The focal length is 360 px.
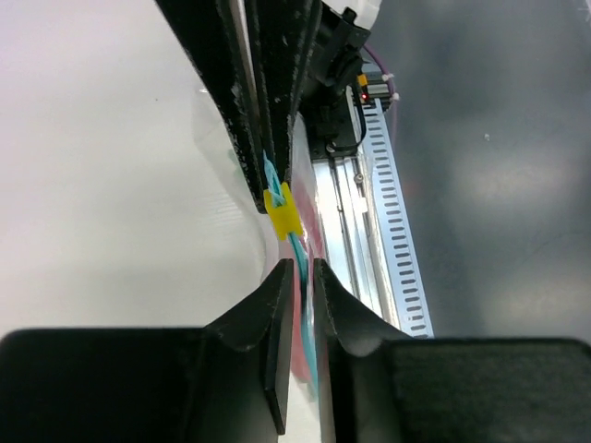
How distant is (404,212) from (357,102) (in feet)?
0.528

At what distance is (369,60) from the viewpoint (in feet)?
1.686

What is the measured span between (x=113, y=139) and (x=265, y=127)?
1.389ft

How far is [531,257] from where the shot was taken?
0.460m

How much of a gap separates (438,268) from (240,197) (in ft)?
0.854

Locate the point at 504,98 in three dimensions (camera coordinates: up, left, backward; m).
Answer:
(0.180, -0.296, -0.518)

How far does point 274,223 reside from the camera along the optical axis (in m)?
0.114

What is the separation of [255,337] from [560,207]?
0.546 m

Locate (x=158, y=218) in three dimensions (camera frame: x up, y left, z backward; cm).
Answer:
(0.5, 17.0, -43.2)

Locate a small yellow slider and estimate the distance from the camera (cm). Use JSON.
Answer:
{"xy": [283, 212], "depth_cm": 11.3}

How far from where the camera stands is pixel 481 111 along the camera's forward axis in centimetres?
50.9

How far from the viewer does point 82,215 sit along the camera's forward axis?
1.393 feet

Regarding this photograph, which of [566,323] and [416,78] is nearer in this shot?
[566,323]

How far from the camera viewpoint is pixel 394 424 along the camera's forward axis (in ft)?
0.138

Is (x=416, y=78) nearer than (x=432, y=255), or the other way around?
(x=432, y=255)

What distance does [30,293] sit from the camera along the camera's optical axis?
1.305 ft

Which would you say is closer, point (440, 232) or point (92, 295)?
point (92, 295)

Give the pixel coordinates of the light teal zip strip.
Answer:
[305, 323]

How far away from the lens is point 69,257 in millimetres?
411
